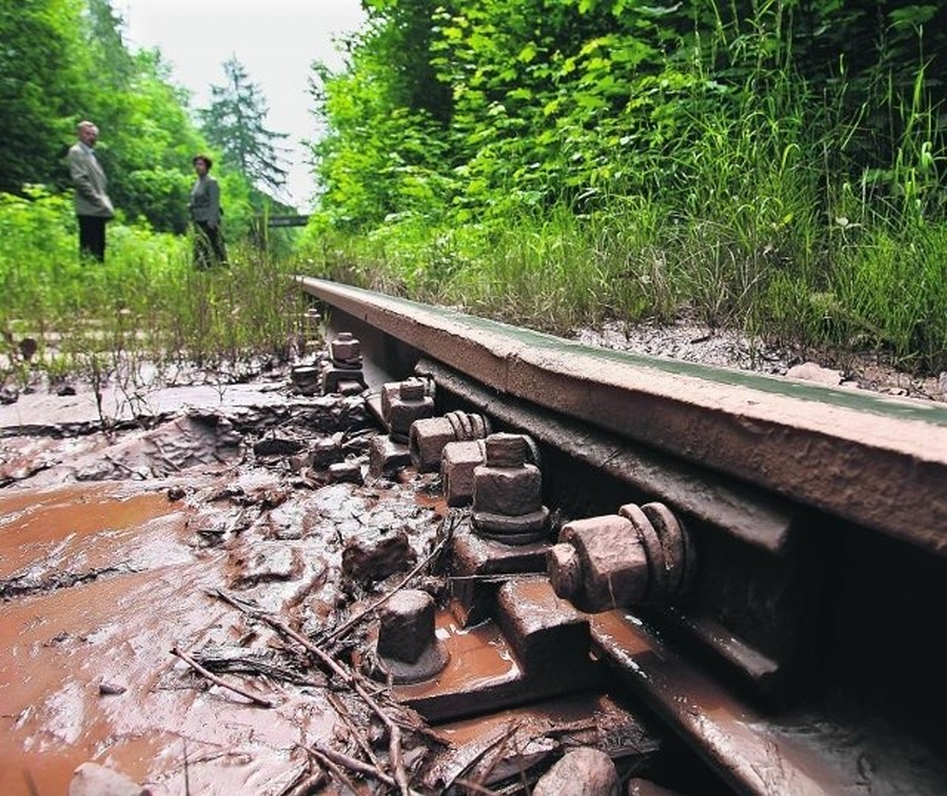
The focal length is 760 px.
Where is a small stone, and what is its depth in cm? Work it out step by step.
Position in the image: (104, 783)
Edge pixels: (73, 778), (150, 790)
Span in pixels = sqrt((150 - 73)**2 + (790 - 778)**2) = 78 px
True span ~ 3.3 cm
Distance = focal length * true span / span in pixels = 760 * 3.3 / 78 = 32.2 cm
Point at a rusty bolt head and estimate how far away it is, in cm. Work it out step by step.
Position in the image: (608, 562)
Edge pixels: (592, 517), (623, 605)
Span in pixels = sqrt((623 - 592)**2 + (605 - 517)**2) = 93 px
True span ~ 4.5 cm
Distance = focal length * true span / span in pixels = 760 * 4.5 / 93 = 36.8 cm
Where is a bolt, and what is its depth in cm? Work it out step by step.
Position in the image: (622, 560)
Edge pixels: (548, 570), (691, 548)
Span in pixels = sqrt((691 - 548)**2 + (570 - 548)**2) = 145 px
True span ~ 7.1 cm
Distance = focal length * true span / span in pixels = 760 * 7.1 / 145 = 37.2 cm
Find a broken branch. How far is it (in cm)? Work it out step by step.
Position in the image: (221, 681)
Edge pixels: (172, 651), (271, 706)
Span in pixels = sqrt((271 - 172)**2 + (706 - 651)**2) = 113 px
True span ~ 5.9 cm
Distance = focal length * true span / span in pixels = 760 * 5.9 / 113 = 39.7 cm
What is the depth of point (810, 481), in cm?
30.1
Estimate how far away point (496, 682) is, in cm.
39.3
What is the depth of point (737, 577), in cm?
35.8
